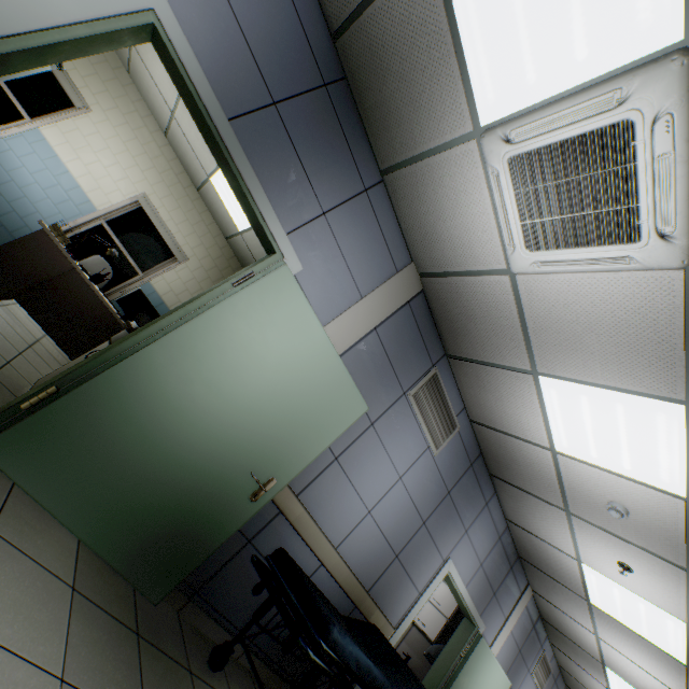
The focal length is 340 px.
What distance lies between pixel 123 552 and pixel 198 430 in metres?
0.84

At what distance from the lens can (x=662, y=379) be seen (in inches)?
89.6

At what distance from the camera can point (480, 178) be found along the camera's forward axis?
2.40 metres

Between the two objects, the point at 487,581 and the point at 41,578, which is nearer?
the point at 41,578

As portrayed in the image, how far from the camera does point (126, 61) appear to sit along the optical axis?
18.6 ft

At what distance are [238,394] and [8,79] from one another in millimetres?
3757

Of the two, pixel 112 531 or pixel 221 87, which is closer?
pixel 112 531

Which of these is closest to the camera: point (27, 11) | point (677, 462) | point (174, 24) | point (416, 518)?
point (27, 11)

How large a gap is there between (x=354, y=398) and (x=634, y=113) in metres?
2.42

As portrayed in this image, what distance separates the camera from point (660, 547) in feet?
10.3

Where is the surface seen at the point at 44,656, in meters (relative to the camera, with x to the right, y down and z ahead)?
(-1.17, 1.22, 1.34)

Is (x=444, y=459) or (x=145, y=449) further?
(x=444, y=459)

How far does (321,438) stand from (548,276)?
210 cm

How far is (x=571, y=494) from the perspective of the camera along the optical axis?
3660 millimetres

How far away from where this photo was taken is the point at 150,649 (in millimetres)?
1954

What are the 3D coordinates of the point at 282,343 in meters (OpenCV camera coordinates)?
(-0.47, 0.00, 2.60)

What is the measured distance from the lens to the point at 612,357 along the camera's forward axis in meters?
2.45

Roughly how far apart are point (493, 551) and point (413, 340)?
12.3ft

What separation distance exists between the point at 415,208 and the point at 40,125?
6.29 metres

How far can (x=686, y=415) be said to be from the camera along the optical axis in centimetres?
231

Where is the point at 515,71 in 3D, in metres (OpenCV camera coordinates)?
(0.94, -1.51, 1.90)

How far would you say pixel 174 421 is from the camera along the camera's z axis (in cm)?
225

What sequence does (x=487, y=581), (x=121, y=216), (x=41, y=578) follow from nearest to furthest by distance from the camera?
(x=41, y=578)
(x=487, y=581)
(x=121, y=216)
